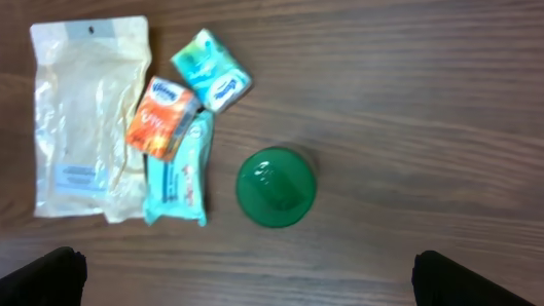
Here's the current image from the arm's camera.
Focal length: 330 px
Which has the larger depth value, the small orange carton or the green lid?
The small orange carton
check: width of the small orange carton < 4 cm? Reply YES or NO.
NO
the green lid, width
6.4 cm
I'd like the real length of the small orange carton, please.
7.3 cm
